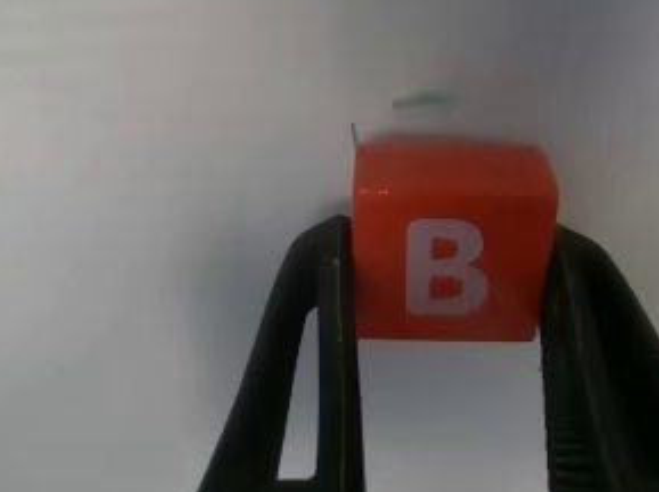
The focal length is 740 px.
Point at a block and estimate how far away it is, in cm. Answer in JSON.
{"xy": [454, 199], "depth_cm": 11.0}
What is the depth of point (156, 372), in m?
0.16
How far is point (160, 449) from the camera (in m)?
0.17
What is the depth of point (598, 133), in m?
0.13
